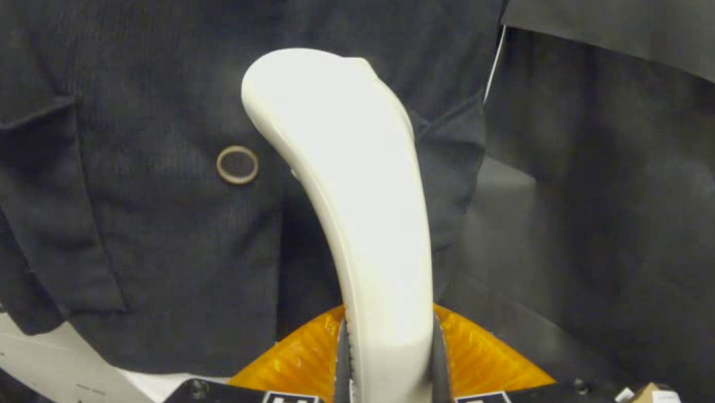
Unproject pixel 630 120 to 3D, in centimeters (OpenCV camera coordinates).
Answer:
(49.8, -16.2, 43.7)

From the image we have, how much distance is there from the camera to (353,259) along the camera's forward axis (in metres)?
0.115

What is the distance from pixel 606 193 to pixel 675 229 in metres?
0.179

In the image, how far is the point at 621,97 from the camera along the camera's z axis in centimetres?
44.0

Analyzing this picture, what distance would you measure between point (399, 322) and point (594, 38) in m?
0.645

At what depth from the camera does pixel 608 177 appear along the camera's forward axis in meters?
0.512

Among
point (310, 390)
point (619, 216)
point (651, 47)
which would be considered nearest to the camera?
point (310, 390)

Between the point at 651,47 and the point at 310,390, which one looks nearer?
the point at 310,390

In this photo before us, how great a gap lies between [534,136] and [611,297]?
470 mm

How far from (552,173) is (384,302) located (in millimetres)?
705

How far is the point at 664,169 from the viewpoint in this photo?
0.390m

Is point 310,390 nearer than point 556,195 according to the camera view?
Yes

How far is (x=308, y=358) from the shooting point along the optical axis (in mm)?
102

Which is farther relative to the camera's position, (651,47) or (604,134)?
(604,134)

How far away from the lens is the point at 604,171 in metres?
0.520

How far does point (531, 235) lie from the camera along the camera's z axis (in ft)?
2.430

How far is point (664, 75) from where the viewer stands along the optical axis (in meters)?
0.332

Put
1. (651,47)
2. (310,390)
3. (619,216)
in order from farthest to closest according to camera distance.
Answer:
(619,216) → (651,47) → (310,390)

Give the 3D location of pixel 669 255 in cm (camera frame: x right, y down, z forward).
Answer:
(56.1, 13.4, 39.3)

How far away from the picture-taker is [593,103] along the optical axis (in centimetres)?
51.2

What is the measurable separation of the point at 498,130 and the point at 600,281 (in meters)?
0.508

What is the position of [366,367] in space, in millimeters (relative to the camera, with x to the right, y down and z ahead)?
(1, 69, 106)

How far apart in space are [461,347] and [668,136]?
1.932ft
